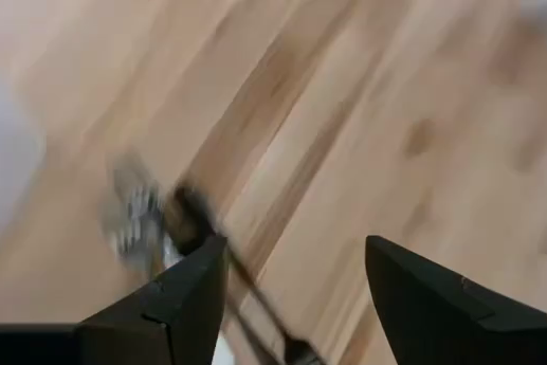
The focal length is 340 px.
**Question:** how far ahead along the gripper direction is the dark fork located at <307, 361>
**Answer:** Close to 10.2 cm.

**Question:** How much should the claw move across and up or down to aim at the dark fork located at <307, 361>?
**Answer:** Shift 1.9 cm to the right and 15.2 cm down.

